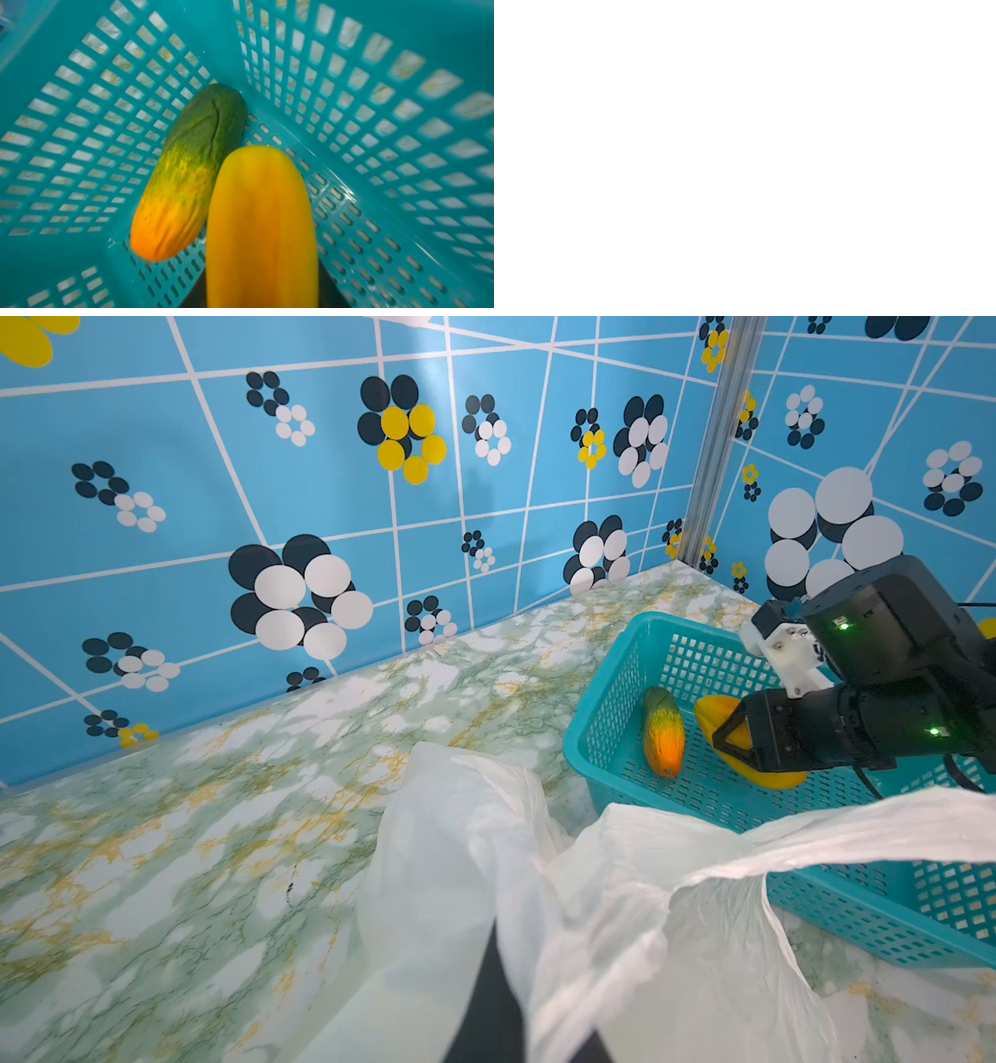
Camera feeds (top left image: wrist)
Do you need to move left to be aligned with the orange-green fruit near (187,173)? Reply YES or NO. YES
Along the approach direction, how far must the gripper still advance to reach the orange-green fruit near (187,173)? about 2.6 cm
